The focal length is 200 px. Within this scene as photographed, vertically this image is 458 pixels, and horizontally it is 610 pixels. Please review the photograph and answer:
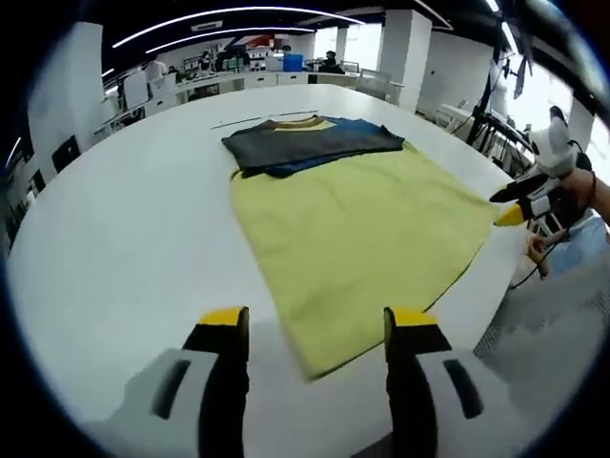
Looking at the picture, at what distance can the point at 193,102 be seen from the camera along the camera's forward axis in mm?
685

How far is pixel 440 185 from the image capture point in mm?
268

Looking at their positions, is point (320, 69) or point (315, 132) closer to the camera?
point (315, 132)

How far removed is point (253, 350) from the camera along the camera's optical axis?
0.371ft

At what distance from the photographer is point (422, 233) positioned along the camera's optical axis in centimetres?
19.3

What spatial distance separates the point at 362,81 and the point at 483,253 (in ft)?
9.678

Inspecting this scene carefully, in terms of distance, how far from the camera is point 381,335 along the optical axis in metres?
0.121

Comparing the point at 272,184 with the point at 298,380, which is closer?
the point at 298,380

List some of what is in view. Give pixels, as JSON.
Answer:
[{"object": "white table", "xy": [114, 248]}, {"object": "tripod", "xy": [485, 114]}]

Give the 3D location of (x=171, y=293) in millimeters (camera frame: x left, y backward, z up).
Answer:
(123, -134, -59)

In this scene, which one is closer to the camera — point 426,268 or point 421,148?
point 426,268

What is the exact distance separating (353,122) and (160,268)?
0.463 metres

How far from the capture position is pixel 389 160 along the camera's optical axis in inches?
11.99

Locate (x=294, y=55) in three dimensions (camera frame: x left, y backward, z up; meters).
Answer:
(0.239, -1.838, 2.093)

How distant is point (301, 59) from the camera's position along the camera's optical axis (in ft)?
6.174

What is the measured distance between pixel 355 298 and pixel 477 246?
0.582ft

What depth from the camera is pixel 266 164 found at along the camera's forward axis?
258 millimetres

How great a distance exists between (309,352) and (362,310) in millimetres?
49
